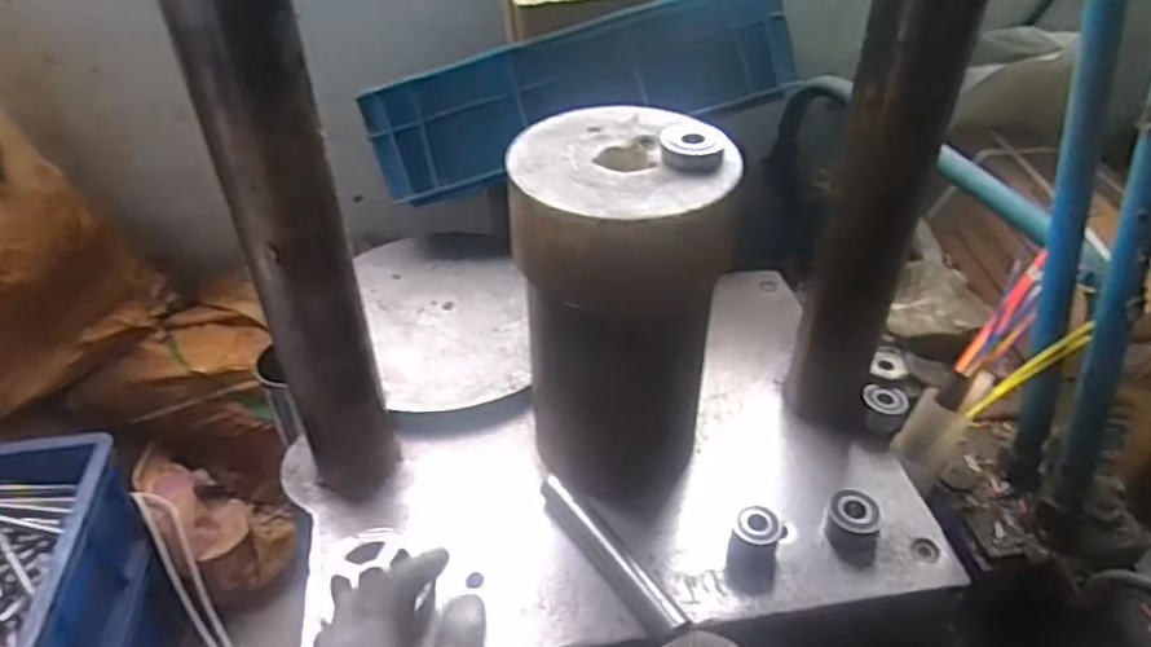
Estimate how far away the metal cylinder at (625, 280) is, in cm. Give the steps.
Edge pixels: (623, 105), (623, 502)
Actual size: about 28.1 cm
Apparent size = 502 - 105 = 397 px
Focal length: about 790 px
Distance from the camera = focal length * actual size / apparent size = 790 * 28.1 / 397 = 55.9 cm
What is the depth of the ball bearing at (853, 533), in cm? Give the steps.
Edge pixels: (852, 489), (853, 565)
Actual size: about 5.6 cm
Apparent size = sqrt((853 - 852)^2 + (565 - 489)^2) = 76 px
Distance from the camera = focal length * actual size / apparent size = 790 * 5.6 / 76 = 58.2 cm
